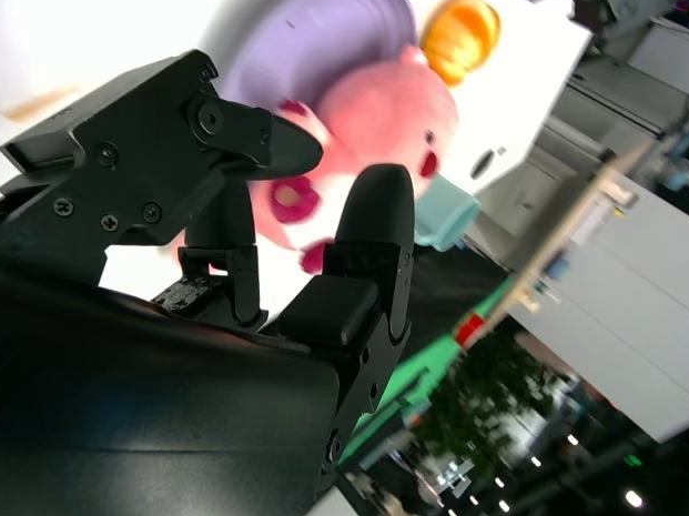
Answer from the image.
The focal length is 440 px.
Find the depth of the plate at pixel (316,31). 0.3 metres
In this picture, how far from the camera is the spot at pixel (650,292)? 2.2 metres
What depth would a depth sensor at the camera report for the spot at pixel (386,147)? 0.3 metres
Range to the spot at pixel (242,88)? 0.3 metres
